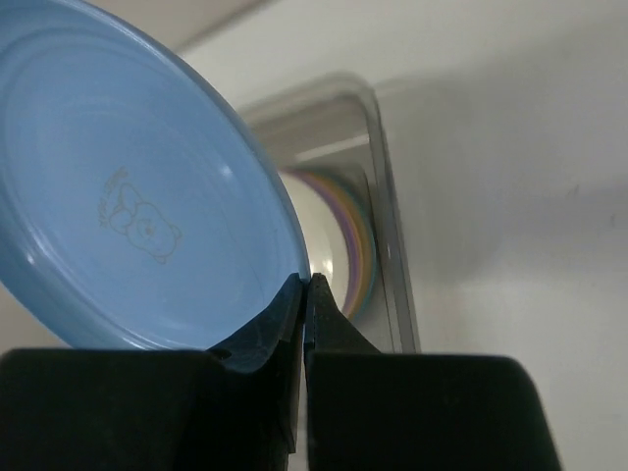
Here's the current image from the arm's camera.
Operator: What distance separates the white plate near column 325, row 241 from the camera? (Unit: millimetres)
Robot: 394
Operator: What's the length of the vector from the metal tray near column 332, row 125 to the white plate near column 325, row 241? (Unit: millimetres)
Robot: 141
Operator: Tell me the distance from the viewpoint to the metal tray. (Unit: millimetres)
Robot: 441
